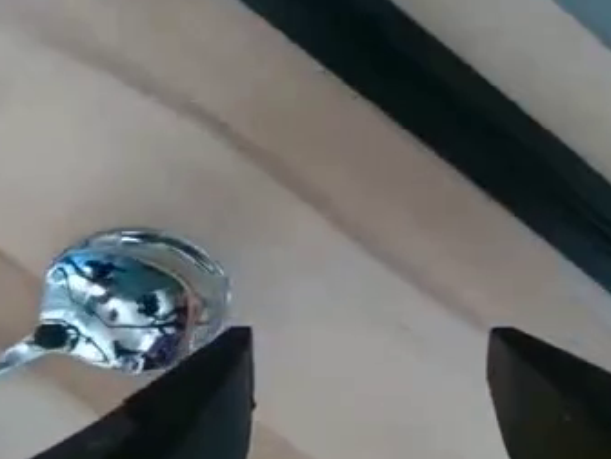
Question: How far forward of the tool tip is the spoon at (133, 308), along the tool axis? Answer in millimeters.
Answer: 47 mm

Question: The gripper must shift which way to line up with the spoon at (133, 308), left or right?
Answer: left

